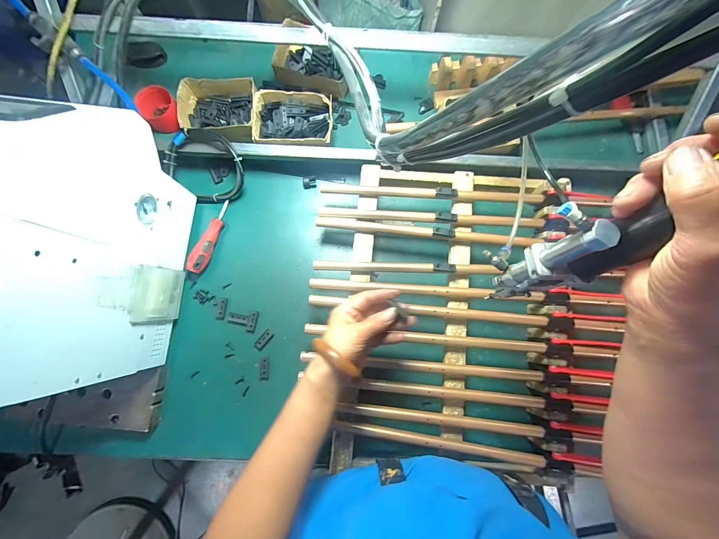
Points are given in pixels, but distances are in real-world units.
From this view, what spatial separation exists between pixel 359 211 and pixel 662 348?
410 mm

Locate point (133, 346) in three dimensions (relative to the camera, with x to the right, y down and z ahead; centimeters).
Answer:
(-32.2, 11.0, 43.8)

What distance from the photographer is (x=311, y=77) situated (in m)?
0.59

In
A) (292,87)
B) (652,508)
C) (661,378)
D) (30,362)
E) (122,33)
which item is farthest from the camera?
(292,87)

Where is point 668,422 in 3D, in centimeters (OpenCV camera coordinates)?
(21.9, 10.8, 21.8)

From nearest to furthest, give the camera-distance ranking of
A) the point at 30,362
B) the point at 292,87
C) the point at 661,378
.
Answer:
the point at 661,378 < the point at 30,362 < the point at 292,87

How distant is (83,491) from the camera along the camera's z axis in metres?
1.30

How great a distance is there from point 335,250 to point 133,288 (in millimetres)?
308

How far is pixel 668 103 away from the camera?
22.42 inches

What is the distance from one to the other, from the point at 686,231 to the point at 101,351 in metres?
0.55

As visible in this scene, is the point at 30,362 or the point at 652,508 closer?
the point at 652,508

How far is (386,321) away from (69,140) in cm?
41.9

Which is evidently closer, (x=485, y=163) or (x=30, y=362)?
(x=30, y=362)

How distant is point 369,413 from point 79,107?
1.842 feet

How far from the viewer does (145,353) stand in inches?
18.45

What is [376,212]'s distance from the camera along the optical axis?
52.8 cm

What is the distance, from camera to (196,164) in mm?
555

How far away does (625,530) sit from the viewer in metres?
0.27

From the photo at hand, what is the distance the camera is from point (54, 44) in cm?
44.7

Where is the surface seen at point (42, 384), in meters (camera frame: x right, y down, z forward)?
(-0.323, 0.117, 0.313)

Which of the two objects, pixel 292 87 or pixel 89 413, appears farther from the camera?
pixel 292 87

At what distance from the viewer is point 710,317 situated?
17.4 cm

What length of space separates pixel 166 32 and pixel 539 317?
713 mm
